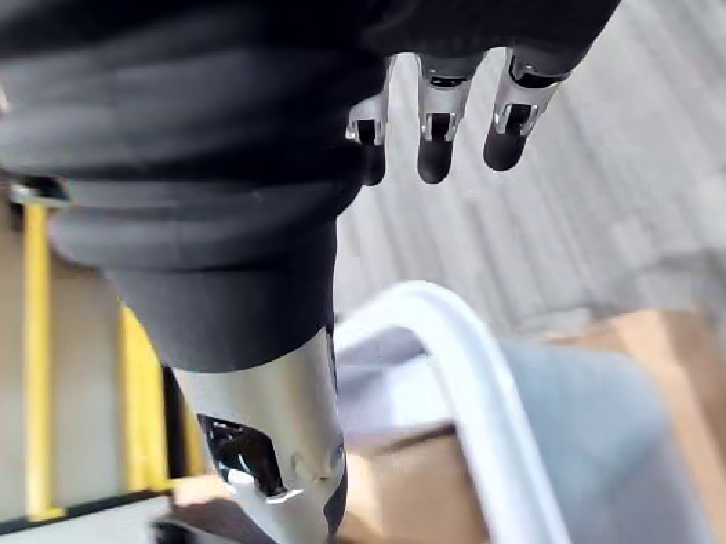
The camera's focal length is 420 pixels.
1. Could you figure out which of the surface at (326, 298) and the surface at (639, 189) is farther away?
the surface at (639, 189)
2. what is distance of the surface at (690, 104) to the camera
54.7 cm
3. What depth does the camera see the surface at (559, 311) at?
68.3 cm
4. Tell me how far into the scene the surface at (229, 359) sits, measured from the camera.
6.5 cm
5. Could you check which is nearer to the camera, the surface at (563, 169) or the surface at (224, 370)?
the surface at (224, 370)
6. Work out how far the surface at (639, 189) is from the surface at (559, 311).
21.5 cm
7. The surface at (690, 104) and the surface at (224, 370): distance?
70.5 cm
